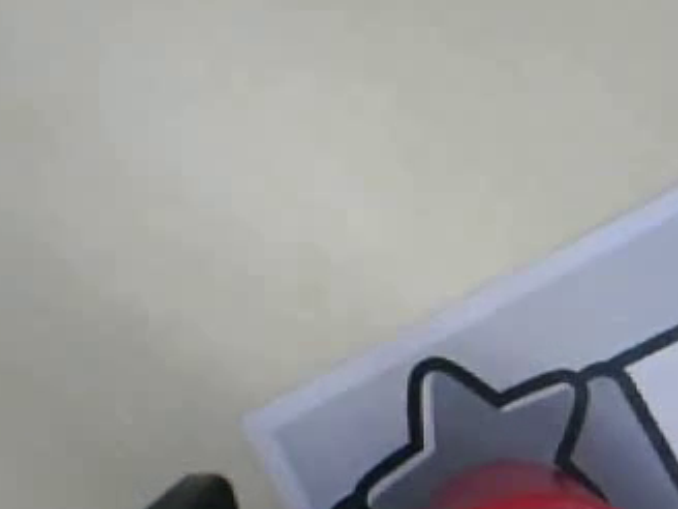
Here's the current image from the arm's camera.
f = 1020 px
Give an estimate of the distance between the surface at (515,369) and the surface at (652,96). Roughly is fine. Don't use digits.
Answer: two inches
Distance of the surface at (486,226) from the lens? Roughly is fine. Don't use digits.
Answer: six inches
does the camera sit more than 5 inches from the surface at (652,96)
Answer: yes
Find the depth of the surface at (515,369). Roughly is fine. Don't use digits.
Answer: six inches
